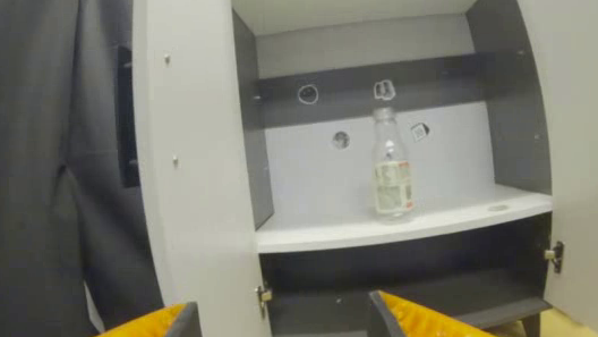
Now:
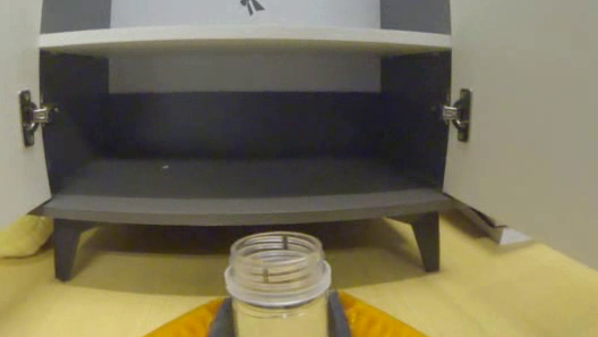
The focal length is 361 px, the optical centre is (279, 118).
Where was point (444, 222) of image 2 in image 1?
[544, 315]
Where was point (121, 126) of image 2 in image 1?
[296, 268]
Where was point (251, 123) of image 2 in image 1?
[400, 256]
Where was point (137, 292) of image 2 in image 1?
out of view
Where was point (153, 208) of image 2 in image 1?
out of view
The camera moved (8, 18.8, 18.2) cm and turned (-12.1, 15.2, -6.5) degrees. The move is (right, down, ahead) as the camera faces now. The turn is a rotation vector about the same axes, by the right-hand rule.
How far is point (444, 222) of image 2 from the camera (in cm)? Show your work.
Same point in image 1: (544, 315)
Lens distortion: too large to triangulate
Depth by eye ≈ 58.7 cm
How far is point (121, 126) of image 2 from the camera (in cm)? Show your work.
Same point in image 1: (296, 268)
Lens distortion: too large to triangulate
Depth by eye ≈ 59.9 cm
